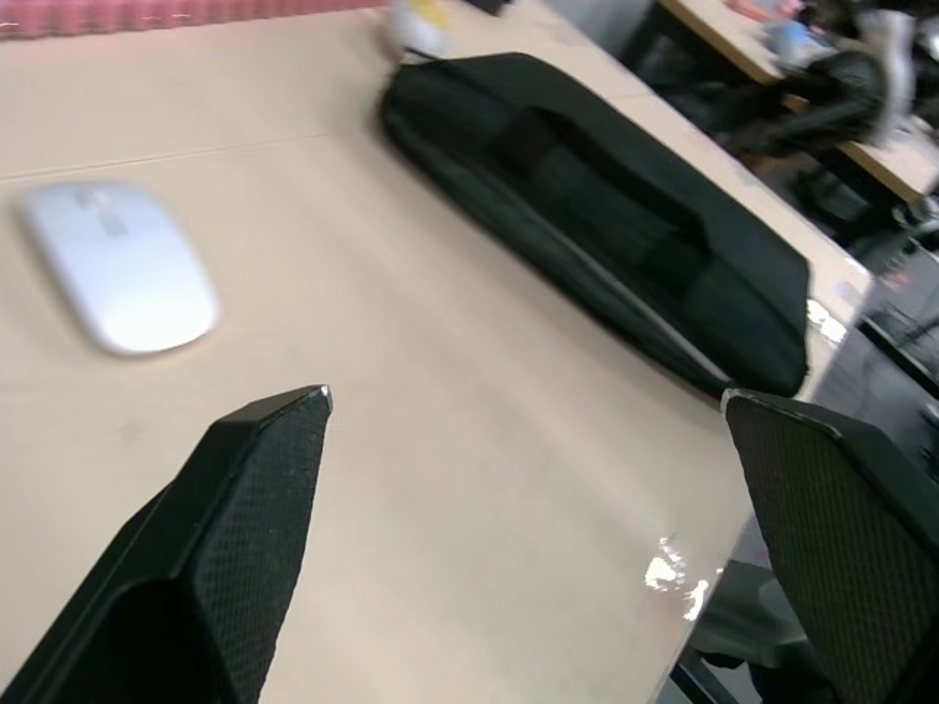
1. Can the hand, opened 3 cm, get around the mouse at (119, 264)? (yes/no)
no
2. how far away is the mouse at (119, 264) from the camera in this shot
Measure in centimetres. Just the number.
26.8
